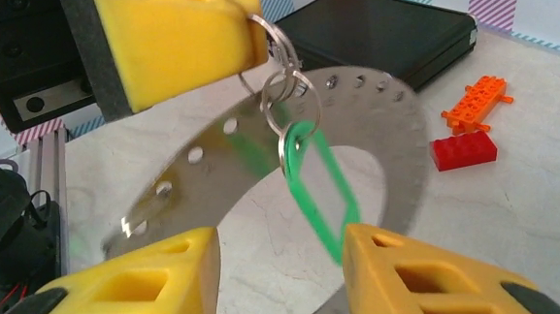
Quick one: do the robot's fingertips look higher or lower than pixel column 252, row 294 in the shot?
In the shot, the robot's fingertips appear higher than pixel column 252, row 294.
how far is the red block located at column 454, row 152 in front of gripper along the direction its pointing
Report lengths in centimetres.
29.2 centimetres ahead.
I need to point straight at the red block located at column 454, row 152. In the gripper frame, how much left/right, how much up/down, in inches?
You'd move 7.9 inches right and 6.5 inches down.
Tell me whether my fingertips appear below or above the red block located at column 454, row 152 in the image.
The fingertips appear below the red block located at column 454, row 152 in the image.
